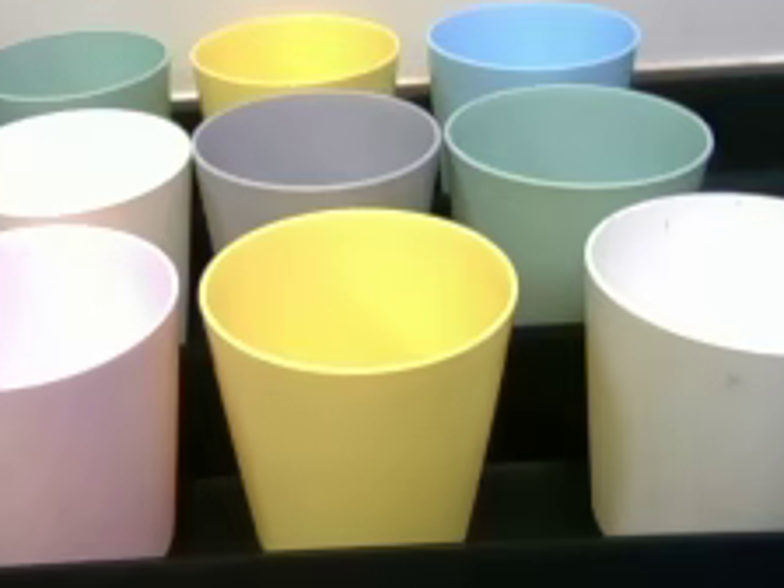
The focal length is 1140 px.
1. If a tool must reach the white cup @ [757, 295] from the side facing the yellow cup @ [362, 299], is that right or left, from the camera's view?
left
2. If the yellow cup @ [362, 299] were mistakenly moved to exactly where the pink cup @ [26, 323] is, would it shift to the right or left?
left
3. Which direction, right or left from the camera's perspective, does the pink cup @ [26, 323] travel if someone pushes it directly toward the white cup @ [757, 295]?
right
